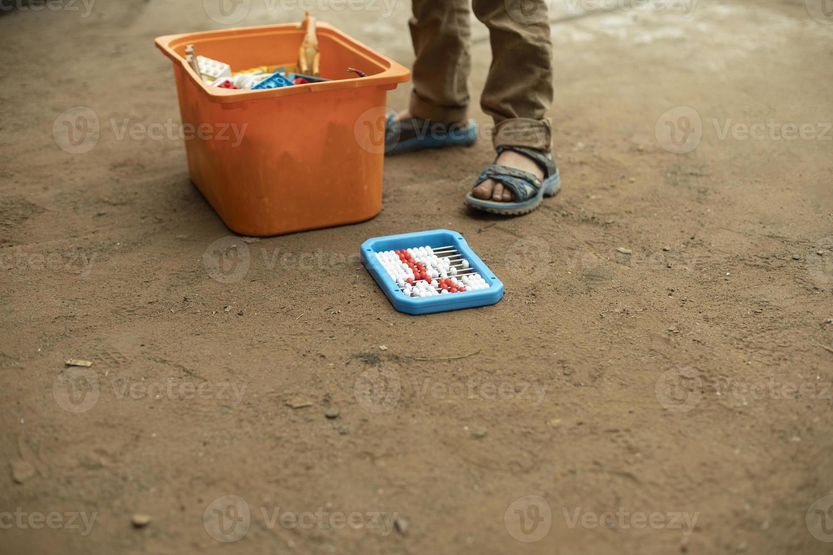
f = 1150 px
1. If you measured from the camera, would the blue abacus toy at (430, 271) or the spot at (794, 101) be closer?
Looks like the blue abacus toy at (430, 271).
2. I'd like to know the distance between the sandal at (519, 184) and the orange plastic bin at (285, 129).
That's roughly 0.38 meters.
3. How far is the sandal at (519, 184) from me, looking through this camera?
It's 1.77 meters away.
4. How far are the blue abacus toy at (430, 271) and the yellow toy at (309, 48) from each other?
I'd say 0.45 meters.
5. distance from camera to the orange plastic bin?
The camera is 1.62 meters from the orange plastic bin.
